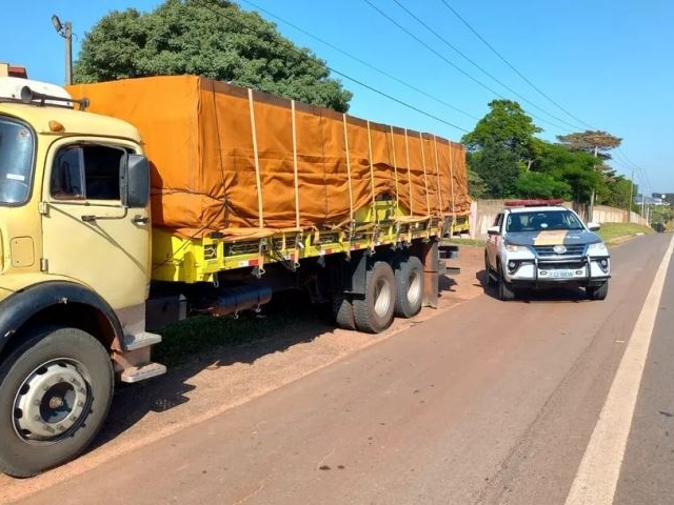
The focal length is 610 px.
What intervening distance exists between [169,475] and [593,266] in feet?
28.8

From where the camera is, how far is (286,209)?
252 inches

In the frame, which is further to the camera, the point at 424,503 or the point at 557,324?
the point at 557,324

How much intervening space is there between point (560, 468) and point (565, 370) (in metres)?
2.60

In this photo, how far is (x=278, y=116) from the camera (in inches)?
250

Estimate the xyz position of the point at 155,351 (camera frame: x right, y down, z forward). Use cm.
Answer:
(-207, 113, 698)

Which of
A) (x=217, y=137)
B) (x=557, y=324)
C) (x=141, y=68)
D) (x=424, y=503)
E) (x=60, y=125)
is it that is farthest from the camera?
(x=141, y=68)

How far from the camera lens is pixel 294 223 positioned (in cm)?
648

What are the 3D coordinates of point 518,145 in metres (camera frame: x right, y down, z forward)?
(14.61, -8.59, 48.98)

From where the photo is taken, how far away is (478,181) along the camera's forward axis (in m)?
38.9

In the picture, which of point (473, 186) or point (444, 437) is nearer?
point (444, 437)

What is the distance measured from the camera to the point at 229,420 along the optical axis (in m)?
5.03

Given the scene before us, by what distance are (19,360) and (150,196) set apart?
1686 millimetres

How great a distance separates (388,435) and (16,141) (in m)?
3.39

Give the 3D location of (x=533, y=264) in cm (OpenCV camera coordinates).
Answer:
(347, 21, 1075)

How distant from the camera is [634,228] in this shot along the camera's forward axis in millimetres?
66786

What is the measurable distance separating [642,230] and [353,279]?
72.3 m

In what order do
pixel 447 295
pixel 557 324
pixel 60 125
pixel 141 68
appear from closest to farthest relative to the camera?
pixel 60 125 → pixel 557 324 → pixel 447 295 → pixel 141 68

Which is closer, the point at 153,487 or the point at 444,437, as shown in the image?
the point at 153,487

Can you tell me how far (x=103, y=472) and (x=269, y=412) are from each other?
151 centimetres

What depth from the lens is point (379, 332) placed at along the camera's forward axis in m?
8.66

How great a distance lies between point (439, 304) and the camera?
37.1 feet

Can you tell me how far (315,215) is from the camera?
685 cm
